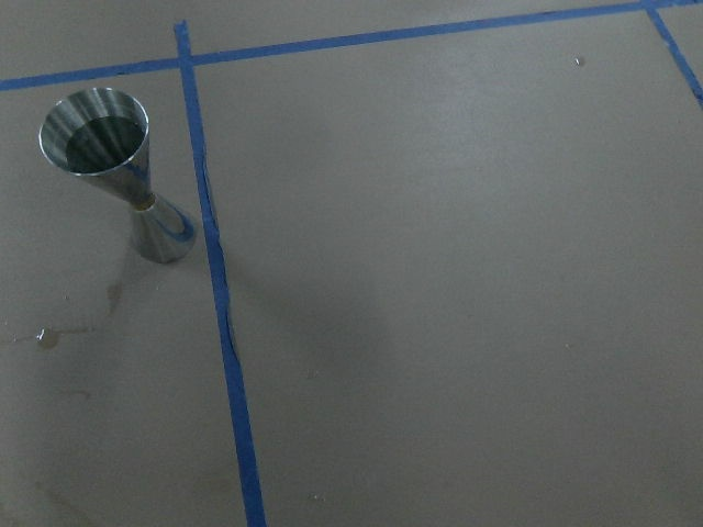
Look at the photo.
sensor-to-point at column 126, row 444 distance: 29 centimetres
sensor-to-point at column 370, row 453 distance: 30 centimetres
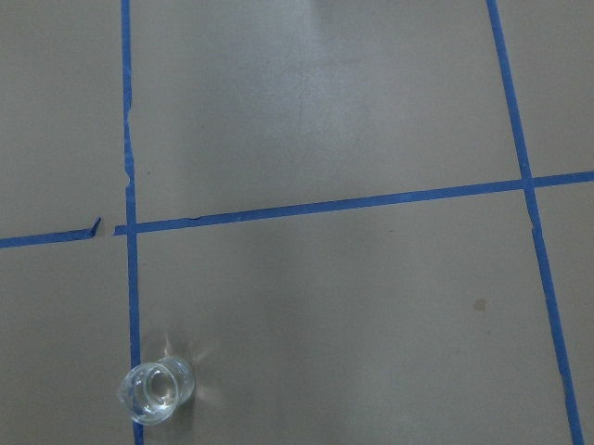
sensor-to-point at column 555, row 257 distance: 41 centimetres
sensor-to-point at column 577, row 78 distance: 44 centimetres
